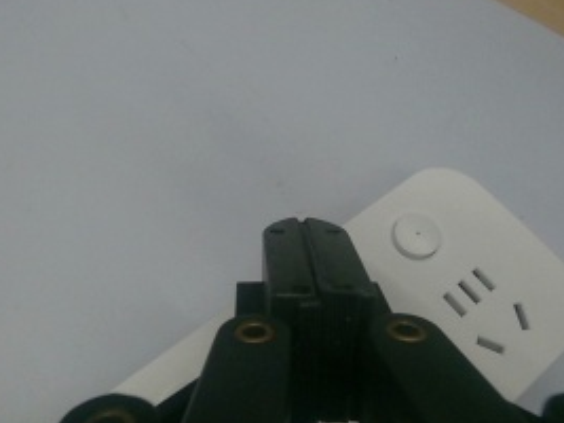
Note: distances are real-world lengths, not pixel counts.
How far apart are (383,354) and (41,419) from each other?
124 mm

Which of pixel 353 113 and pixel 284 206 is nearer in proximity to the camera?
pixel 284 206

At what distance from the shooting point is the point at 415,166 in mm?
195

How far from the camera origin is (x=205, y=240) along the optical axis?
0.559 feet

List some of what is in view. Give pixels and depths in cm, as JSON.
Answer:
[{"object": "power strip", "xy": [491, 301], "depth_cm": 13.7}]

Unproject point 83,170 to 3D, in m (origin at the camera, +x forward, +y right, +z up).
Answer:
(0.179, -0.079, 0.016)

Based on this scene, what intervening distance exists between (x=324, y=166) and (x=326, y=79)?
0.046 m

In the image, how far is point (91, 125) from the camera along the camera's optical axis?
0.189m

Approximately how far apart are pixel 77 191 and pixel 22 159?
28 millimetres

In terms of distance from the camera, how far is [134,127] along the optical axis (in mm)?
190

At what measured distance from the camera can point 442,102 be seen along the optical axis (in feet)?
0.693

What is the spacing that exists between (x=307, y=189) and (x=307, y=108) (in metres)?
0.040

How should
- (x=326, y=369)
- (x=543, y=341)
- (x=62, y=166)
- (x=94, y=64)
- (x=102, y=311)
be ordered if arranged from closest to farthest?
(x=326, y=369)
(x=543, y=341)
(x=102, y=311)
(x=62, y=166)
(x=94, y=64)

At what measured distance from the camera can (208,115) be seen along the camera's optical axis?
7.75 inches

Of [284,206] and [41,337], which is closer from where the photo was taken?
[41,337]

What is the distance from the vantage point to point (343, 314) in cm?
7.6

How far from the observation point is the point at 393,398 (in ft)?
0.201

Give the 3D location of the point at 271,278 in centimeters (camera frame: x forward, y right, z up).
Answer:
(8.1, -0.2, -1.2)
